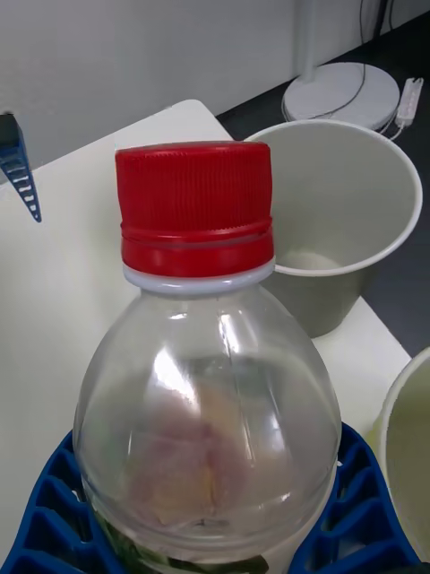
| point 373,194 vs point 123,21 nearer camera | point 373,194 |
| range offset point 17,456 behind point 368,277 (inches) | 6.2 |
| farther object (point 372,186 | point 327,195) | point 327,195 |
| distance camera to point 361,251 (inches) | 18.7 |
